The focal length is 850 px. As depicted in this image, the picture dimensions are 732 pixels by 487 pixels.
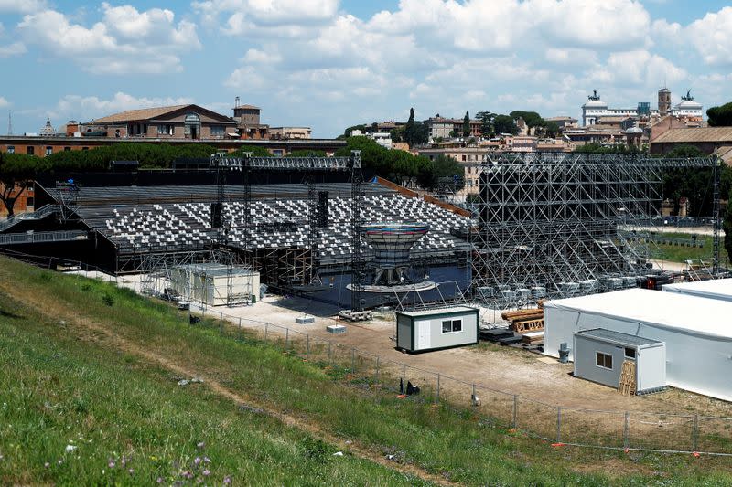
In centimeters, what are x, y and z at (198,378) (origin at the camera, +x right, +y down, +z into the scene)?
(-524, 422, 2664)

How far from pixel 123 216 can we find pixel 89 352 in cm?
4017

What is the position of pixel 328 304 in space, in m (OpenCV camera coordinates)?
(-2.17, 3.51, 48.84)

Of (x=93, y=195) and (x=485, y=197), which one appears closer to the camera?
(x=485, y=197)

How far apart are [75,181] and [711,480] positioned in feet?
203

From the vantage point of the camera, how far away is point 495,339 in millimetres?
39062

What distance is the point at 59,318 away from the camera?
110 ft

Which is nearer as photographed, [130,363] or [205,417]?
[205,417]

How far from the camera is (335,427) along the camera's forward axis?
2280 centimetres

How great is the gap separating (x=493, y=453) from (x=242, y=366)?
10.7 meters

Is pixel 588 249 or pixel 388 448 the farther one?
pixel 588 249

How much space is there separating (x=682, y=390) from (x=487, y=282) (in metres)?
20.4

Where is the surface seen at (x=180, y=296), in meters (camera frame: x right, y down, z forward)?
(-10.92, 3.13, 50.34)

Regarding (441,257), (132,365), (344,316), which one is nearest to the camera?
(132,365)

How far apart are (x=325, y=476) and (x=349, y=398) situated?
488 inches

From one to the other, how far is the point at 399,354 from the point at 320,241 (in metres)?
30.0

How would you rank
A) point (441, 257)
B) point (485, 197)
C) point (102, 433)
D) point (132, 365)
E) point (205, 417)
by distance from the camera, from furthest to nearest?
point (441, 257) → point (485, 197) → point (132, 365) → point (205, 417) → point (102, 433)

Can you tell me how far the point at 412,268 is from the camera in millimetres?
56750

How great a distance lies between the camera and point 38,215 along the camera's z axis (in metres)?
67.0

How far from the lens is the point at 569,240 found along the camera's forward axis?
5566cm

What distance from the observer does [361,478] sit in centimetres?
1558

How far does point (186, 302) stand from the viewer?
47031 mm

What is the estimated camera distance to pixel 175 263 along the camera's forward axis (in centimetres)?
5762
